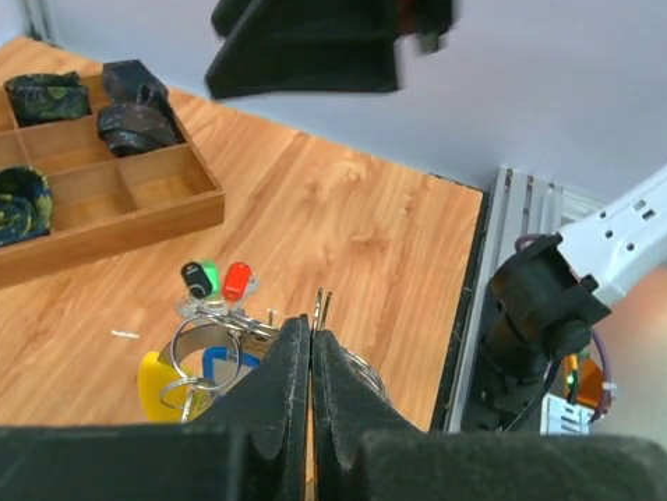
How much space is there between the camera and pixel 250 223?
62.2 cm

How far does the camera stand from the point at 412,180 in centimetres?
72.3

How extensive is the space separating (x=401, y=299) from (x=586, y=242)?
204mm

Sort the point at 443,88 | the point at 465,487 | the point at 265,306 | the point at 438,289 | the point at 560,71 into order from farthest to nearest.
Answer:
the point at 443,88, the point at 560,71, the point at 438,289, the point at 265,306, the point at 465,487

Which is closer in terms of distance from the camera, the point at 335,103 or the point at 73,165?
the point at 73,165

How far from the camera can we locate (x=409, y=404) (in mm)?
506

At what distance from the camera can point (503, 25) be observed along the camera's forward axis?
64.5cm

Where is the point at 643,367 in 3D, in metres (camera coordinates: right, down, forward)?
(0.332, 0.125, 0.586)

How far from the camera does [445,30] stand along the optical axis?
0.670 ft

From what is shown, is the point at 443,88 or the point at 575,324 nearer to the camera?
the point at 575,324

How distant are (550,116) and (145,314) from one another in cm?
54.4

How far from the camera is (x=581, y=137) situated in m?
0.711

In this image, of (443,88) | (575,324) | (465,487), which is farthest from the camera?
(443,88)

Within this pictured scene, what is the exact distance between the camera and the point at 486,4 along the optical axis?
635 millimetres

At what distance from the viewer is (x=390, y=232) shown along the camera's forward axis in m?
0.652

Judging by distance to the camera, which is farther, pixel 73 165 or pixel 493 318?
pixel 73 165

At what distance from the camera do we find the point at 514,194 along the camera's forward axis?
0.740 metres

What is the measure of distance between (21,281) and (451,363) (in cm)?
43.0

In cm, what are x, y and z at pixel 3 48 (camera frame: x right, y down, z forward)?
(-47.4, -29.1, 76.7)

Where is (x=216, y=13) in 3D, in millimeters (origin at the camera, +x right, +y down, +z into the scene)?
(-53, -108, 250)

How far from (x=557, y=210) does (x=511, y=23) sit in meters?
0.244

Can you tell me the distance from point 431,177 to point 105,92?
416mm
